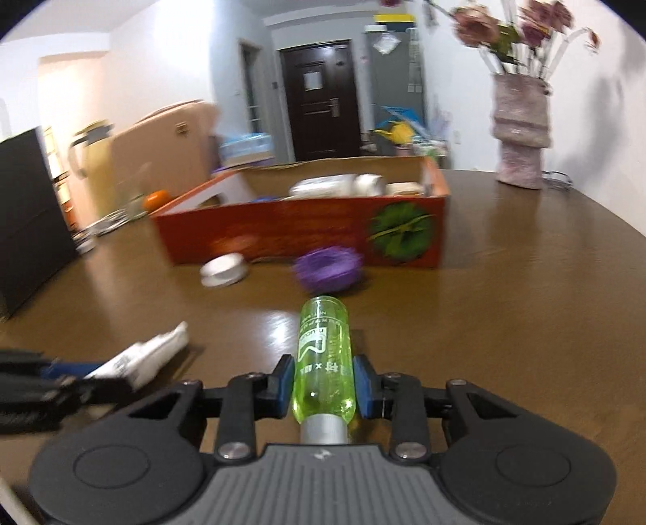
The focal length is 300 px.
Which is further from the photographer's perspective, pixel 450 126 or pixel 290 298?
pixel 450 126

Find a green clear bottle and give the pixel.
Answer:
[323,355]

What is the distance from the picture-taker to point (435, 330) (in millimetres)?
199

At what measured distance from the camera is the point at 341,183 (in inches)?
15.69

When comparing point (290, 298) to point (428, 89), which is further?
point (428, 89)

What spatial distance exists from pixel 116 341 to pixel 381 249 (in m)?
0.263

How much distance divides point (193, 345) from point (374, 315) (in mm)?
141

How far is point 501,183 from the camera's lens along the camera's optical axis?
51.3cm

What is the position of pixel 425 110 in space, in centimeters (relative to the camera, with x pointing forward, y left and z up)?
(243.4, -99.3, 177.4)

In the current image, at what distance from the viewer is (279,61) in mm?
3661

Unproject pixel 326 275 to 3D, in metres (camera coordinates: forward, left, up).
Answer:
(0.240, -0.001, 0.013)

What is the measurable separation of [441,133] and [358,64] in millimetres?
2759

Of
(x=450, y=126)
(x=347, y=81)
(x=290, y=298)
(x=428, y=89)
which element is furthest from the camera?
(x=347, y=81)

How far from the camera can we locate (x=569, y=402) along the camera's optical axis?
0.127 m

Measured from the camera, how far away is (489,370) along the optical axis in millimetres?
163

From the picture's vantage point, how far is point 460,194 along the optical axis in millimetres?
460

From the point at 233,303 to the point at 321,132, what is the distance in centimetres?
474.0

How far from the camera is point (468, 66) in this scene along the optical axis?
111.1 cm
